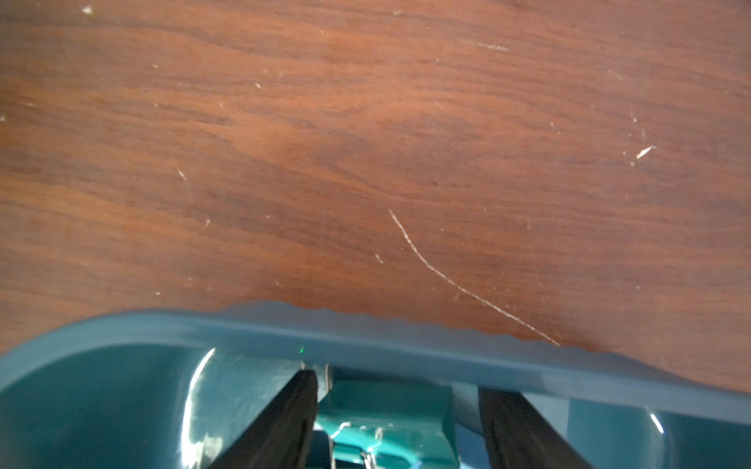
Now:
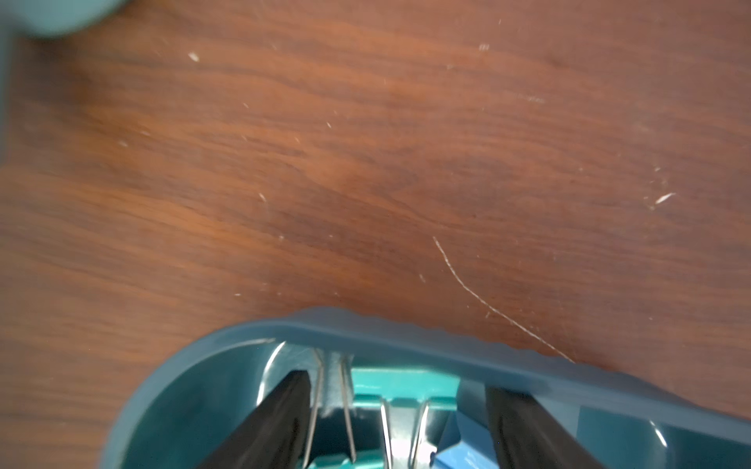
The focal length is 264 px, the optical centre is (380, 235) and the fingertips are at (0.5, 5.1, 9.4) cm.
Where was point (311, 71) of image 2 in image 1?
[233, 23]
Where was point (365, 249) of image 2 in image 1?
[310, 229]
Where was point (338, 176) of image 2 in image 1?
[272, 146]
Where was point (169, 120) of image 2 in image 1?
[60, 87]
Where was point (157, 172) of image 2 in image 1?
[48, 152]
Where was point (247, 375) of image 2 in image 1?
[166, 390]
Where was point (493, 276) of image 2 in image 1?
[460, 252]
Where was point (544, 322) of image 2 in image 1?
[521, 300]
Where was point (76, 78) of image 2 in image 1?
out of view
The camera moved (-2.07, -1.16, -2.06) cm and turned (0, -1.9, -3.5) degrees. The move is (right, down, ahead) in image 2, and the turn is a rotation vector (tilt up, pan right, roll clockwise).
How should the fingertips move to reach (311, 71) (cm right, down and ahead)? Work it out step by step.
Same point in image 1: (233, 23)
Lens distortion: small
Without the rotation = (233, 23) rotated by (0, 1.9, 3.5) degrees = (257, 18)
Disparity in x = 257 - 311 = -54 px
Pixels from centre = 257 - 380 = -123 px
Depth = (focal length * move right - pixels from centre * move ahead) / disparity = (264 * (-2.07) - (-123) * (-2.06)) / (-54) = (-546.48 - 253.38) / (-54) = -799.86 / (-54) = 14.8 cm
Right of the camera: about -3.9 cm
Down from the camera: about -8.6 cm
From the fingertips = (right, down, depth) - fingertips = (-3.9, -8.6, 14.8) - (0.5, 5.1, 9.4) = (-4.4, -13.7, 5.4) cm
Would the fingertips close on that exact spot? no
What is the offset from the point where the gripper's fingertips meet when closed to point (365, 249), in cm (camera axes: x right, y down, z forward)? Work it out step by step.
Same point in image 1: (310, 229)
Lens distortion: small
Without the rotation = (310, 229) rotated by (0, 1.9, 3.5) degrees = (320, 225)
Disparity in x = 320 - 365 = -45 px
Pixels from centre = 320 - 380 = -60 px
Depth = (focal length * move right - pixels from centre * move ahead) / disparity = (264 * (-2.07) - (-60) * (-2.06)) / (-45) = (-546.48 - 123.6) / (-45) = -670.08 / (-45) = 14.9 cm
Right of the camera = (x - centre x) * depth / focal length = (365 - 380) * 14.9 / 264 = -0.8 cm
Down from the camera = (y - centre y) * depth / focal length = (249 - 235) * 14.9 / 264 = 0.8 cm
From the fingertips = (right, down, depth) - fingertips = (-0.8, 0.8, 14.9) - (0.5, 5.1, 9.4) = (-1.3, -4.3, 5.5) cm
Would the fingertips close on that exact spot? no
